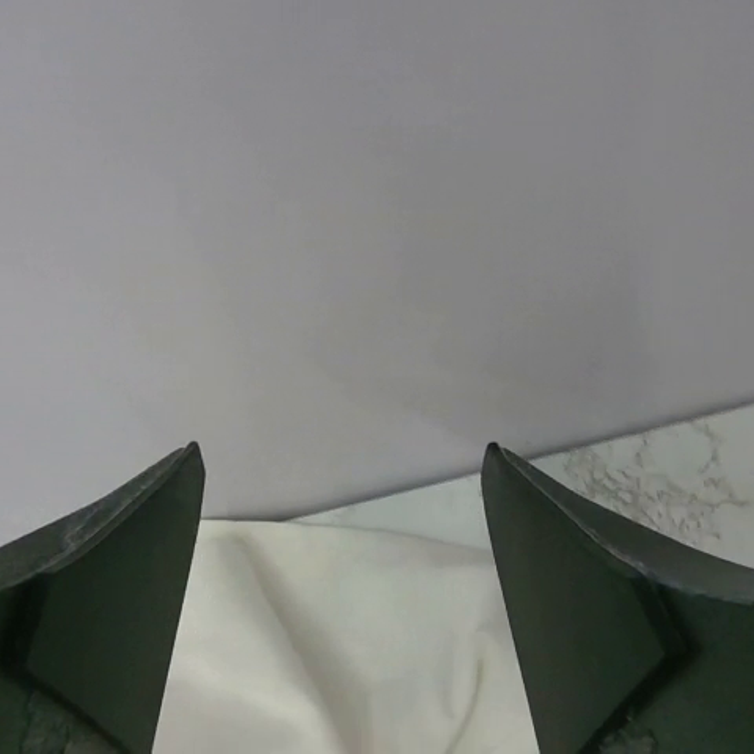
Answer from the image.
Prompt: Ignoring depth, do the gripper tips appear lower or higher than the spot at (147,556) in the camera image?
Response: In the camera image, the gripper tips appear higher than the spot at (147,556).

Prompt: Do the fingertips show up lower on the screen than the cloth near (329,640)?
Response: No.

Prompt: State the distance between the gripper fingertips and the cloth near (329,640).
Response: The fingertips are 14.1 cm from the cloth.

